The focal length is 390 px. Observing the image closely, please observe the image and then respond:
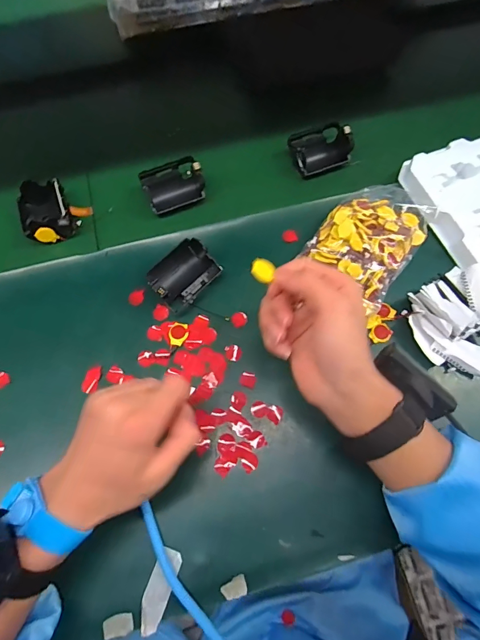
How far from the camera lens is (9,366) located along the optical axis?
1.296 feet

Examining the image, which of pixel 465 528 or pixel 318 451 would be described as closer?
pixel 465 528

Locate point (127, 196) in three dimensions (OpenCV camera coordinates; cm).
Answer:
(-13.7, -15.1, 47.1)

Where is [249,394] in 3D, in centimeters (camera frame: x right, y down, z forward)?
(1.0, 7.4, 38.4)

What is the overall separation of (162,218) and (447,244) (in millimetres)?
337

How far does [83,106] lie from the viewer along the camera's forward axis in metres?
0.62

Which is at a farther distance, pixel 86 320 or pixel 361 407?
pixel 86 320

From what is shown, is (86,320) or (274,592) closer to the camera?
(86,320)

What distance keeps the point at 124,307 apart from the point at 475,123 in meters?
0.49

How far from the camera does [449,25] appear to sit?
2.028 feet

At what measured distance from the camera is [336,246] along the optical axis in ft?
1.34

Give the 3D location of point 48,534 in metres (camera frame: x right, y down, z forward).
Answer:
(-0.129, 0.145, 0.261)

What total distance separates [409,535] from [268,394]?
16.3 cm

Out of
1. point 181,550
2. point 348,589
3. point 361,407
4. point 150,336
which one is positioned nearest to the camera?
point 361,407

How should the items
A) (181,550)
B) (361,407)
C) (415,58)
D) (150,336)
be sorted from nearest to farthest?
(361,407) → (181,550) → (150,336) → (415,58)

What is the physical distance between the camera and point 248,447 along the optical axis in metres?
0.37

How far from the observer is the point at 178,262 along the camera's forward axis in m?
0.42

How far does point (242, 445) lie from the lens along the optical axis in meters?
0.37

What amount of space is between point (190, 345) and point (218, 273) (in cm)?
8.4

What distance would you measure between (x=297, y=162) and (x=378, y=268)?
19.3 cm

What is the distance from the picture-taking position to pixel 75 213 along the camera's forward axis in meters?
0.47

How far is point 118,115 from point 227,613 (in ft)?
2.39

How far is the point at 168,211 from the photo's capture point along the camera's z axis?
1.534ft
